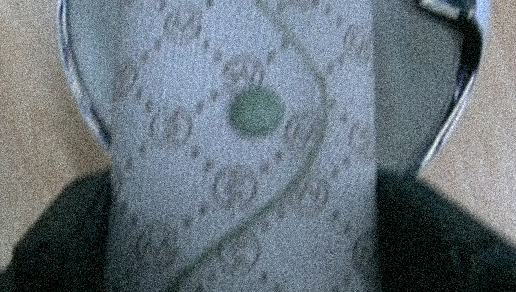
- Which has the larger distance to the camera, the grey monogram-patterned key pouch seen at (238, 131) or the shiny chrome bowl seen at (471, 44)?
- the shiny chrome bowl
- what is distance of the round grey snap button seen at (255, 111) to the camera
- 3.3in
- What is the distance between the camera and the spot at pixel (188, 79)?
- 3.4in
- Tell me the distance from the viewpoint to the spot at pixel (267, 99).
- 3.4in
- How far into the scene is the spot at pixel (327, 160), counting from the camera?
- 3.4in
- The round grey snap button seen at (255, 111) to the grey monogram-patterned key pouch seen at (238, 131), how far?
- 0.2in
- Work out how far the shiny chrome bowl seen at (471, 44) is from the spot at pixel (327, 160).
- 2.5in
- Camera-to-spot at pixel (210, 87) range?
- 3.4in
